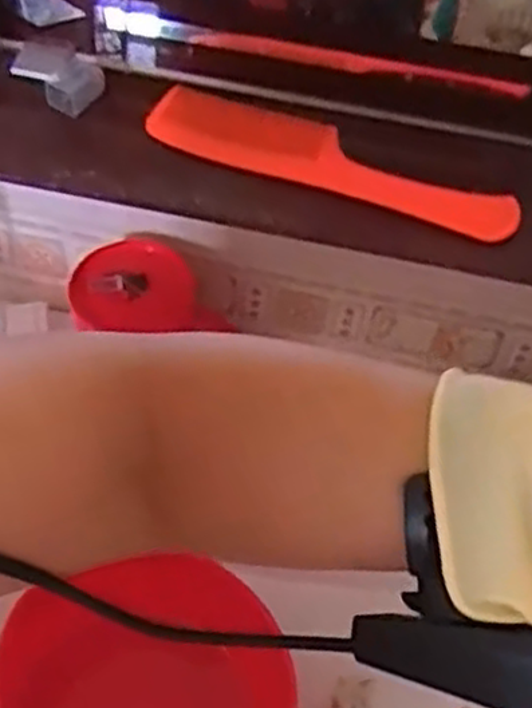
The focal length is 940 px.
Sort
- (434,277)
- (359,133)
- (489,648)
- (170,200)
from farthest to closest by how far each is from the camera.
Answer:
(434,277) → (359,133) → (170,200) → (489,648)

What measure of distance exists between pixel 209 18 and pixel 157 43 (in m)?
0.04

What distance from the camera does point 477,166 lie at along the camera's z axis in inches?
22.58

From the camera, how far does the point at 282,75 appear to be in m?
0.57

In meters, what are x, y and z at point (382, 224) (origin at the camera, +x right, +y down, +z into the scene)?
(0.062, -0.069, 0.524)

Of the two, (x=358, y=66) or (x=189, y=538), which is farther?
(x=358, y=66)

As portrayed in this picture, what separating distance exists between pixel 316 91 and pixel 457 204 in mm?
111

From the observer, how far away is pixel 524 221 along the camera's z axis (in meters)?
0.53

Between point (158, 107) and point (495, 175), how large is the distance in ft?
0.66

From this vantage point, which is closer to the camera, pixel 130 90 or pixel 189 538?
pixel 189 538

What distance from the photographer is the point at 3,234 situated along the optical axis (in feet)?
2.35

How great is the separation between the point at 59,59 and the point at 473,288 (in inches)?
13.32

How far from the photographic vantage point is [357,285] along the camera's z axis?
0.72 metres

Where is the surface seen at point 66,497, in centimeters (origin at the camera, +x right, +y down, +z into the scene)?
(-6.0, 4.3, 27.5)

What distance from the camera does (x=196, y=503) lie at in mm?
299

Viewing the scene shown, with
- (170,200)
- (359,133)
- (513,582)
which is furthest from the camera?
(359,133)

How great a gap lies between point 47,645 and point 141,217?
30.7cm

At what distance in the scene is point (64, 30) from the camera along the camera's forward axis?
23.05 inches

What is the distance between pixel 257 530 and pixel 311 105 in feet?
1.10

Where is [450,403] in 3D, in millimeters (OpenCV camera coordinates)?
(56, 16, 291)

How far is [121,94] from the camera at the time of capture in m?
0.58

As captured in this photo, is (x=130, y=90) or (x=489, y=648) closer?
(x=489, y=648)

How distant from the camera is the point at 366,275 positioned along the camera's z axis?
714 millimetres
